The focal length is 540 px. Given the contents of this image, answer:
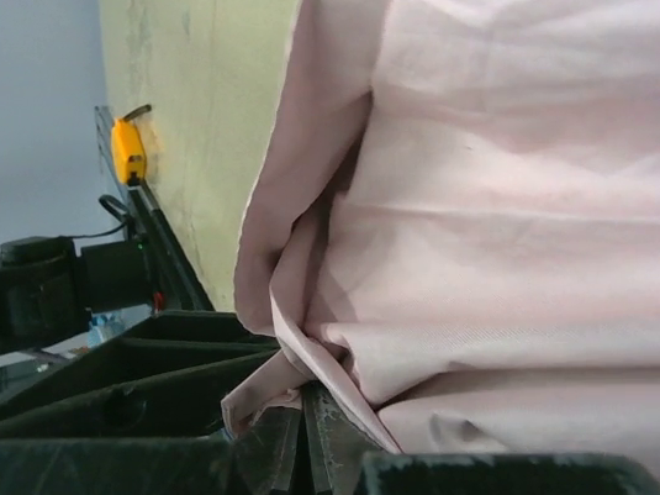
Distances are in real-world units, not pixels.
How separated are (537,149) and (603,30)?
0.025 m

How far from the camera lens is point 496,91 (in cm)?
11.4

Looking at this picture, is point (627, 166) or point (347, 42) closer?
point (627, 166)

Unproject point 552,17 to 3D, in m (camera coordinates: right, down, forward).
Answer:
(0.042, -0.043, 0.102)

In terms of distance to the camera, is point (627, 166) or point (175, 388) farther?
point (175, 388)

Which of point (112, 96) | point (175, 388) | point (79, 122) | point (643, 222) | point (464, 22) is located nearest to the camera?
point (643, 222)

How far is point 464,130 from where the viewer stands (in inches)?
4.94

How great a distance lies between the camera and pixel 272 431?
9.6 centimetres

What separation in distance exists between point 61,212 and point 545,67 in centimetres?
75.7

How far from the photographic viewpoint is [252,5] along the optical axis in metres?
0.234

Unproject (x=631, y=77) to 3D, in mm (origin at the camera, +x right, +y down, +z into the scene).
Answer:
(51, -29, 92)

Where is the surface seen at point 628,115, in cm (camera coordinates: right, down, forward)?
(5.2, -2.3, 9.5)

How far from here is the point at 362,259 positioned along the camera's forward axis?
14.9 centimetres

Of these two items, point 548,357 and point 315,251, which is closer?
point 548,357

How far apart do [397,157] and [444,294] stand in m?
0.038

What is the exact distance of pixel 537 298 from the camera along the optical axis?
0.366 feet

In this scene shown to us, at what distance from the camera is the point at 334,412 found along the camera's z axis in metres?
0.110

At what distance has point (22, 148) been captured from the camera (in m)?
0.662

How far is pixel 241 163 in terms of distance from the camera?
11.11 inches

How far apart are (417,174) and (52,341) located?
1.300ft

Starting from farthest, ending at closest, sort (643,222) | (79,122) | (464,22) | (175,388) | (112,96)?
1. (79,122)
2. (112,96)
3. (175,388)
4. (464,22)
5. (643,222)

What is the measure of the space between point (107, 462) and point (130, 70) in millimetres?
527
